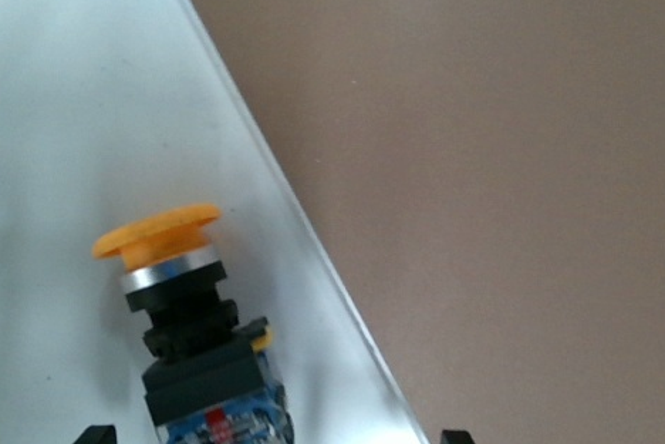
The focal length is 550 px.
<question>Is the button at pixel 191,355 on the gripper's right or left side?</question>
<answer>Left</answer>
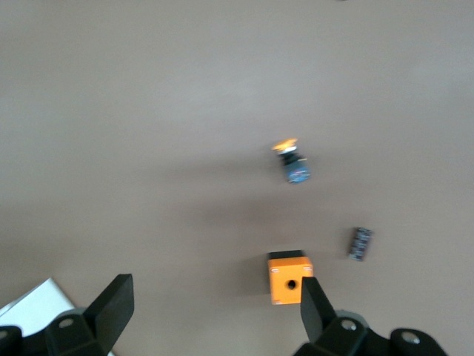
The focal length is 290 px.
<question>Is the cube at pixel 289,276 on the gripper's right or left side?</question>
<answer>Right</answer>
